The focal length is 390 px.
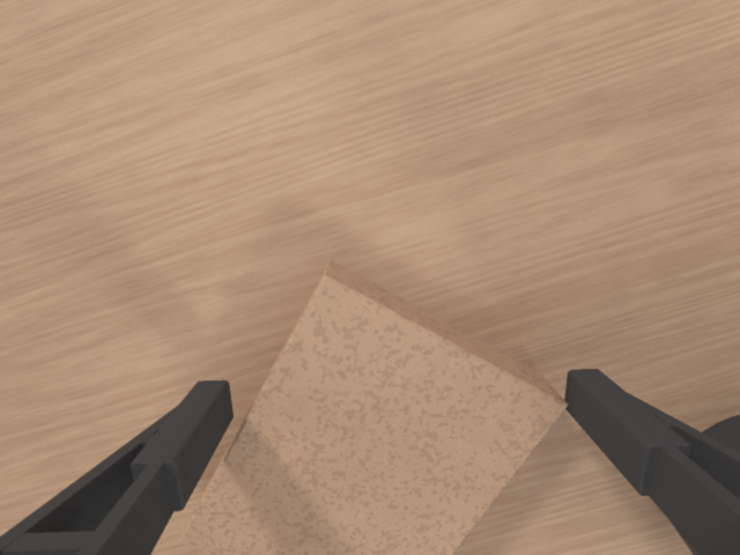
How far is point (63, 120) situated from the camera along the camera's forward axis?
11.7 centimetres

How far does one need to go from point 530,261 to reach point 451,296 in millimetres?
28

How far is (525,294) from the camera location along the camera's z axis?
0.132m

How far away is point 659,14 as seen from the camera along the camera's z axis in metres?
0.111

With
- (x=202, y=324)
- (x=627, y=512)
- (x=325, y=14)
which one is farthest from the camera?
(x=627, y=512)

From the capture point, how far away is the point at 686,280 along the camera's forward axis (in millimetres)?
131

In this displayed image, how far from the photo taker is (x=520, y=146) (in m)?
0.120

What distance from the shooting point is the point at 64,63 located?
11.3 cm

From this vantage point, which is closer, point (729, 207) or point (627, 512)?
point (729, 207)

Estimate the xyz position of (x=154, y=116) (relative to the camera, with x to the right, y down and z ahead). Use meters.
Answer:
(-0.065, -0.048, 0.117)

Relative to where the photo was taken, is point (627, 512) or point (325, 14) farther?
point (627, 512)

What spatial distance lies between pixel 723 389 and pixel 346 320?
5.57 inches

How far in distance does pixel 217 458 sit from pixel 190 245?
0.268 feet

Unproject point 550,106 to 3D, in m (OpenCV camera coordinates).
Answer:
(0.054, -0.051, 0.117)

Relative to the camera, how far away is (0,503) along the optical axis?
0.500 ft

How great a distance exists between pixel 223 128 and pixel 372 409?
9.7 cm

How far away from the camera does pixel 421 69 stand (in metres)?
0.114
